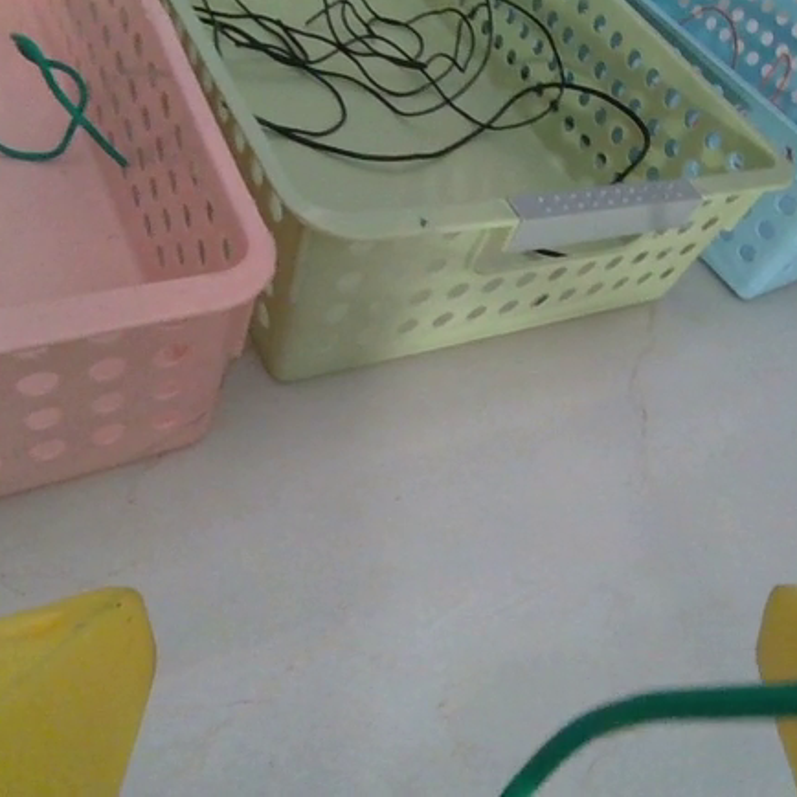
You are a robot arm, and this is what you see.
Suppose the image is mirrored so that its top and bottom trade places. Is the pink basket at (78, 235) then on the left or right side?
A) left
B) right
A)
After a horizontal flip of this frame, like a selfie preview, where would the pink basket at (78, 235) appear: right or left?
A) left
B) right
B)
